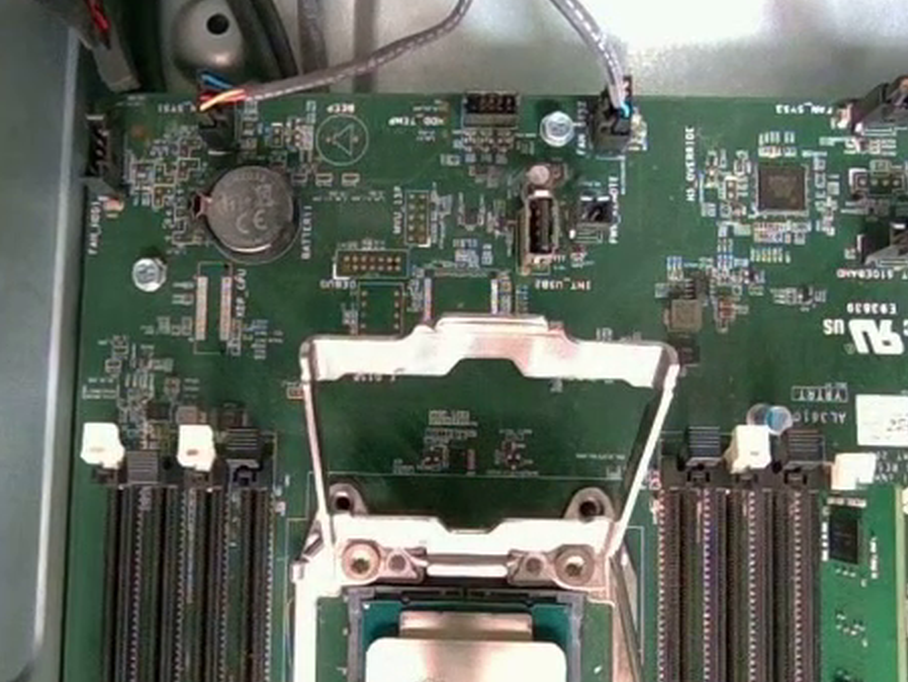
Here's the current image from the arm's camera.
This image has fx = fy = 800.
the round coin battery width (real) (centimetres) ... 2
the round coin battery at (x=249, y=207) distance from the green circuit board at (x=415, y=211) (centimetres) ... 4
